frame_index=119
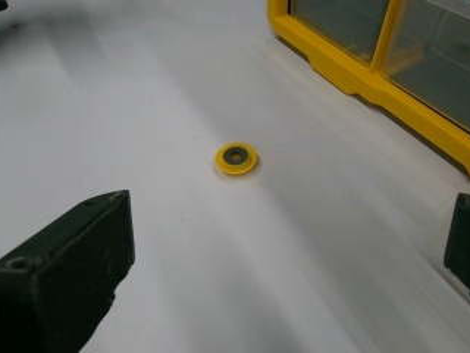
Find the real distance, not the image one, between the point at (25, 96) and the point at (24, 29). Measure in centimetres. 13.8 centimetres.
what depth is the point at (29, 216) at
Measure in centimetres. 21.6 centimetres.
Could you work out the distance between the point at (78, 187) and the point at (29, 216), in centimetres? 3.3 centimetres.
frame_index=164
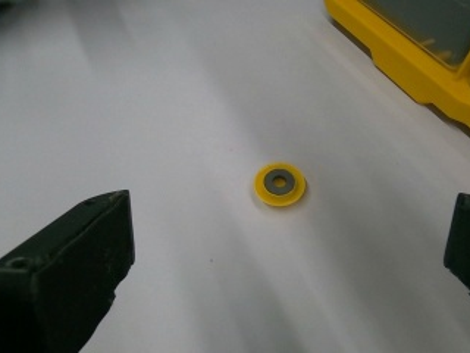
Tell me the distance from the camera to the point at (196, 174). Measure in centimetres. 19.9 centimetres.
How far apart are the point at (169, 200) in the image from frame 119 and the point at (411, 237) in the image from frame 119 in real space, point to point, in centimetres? 15.4 centimetres.
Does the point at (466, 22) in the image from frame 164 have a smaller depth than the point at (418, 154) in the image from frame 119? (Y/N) Y.
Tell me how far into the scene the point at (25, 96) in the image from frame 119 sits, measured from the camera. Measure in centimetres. 29.9 centimetres.
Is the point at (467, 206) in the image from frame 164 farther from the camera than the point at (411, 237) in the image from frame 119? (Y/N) N.
